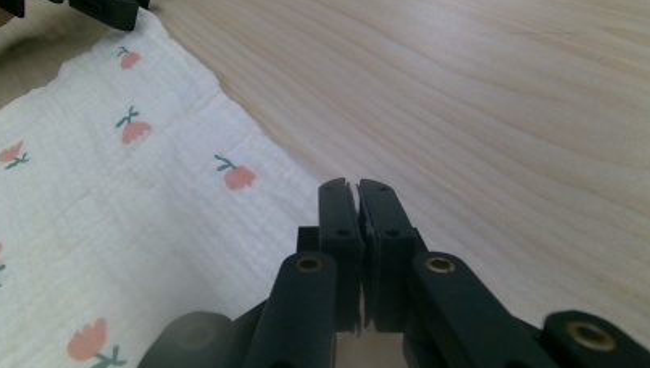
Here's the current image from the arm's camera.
Estimate depth: pixel 225,197. (in cm)
Answer:
16.0
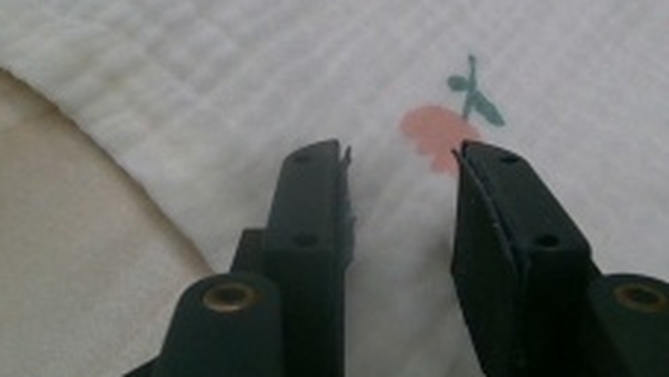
Estimate depth: pixel 632,151. (in cm)
Answer:
13.2
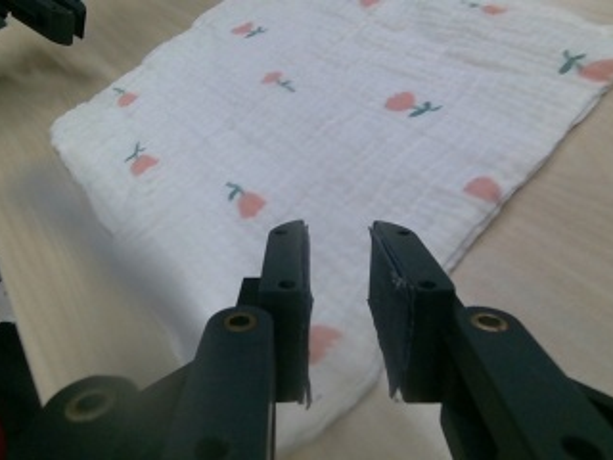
Estimate depth: pixel 92,181. (in cm)
Answer:
25.0
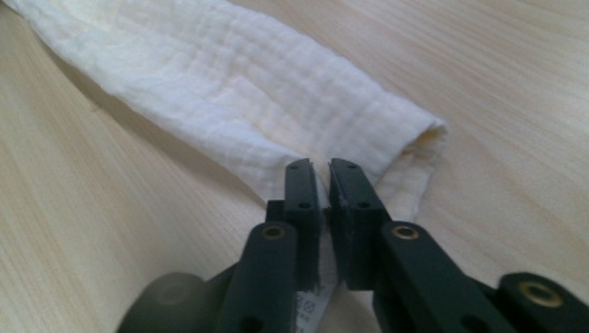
Estimate depth: pixel 400,14. (in cm)
Answer:
16.4
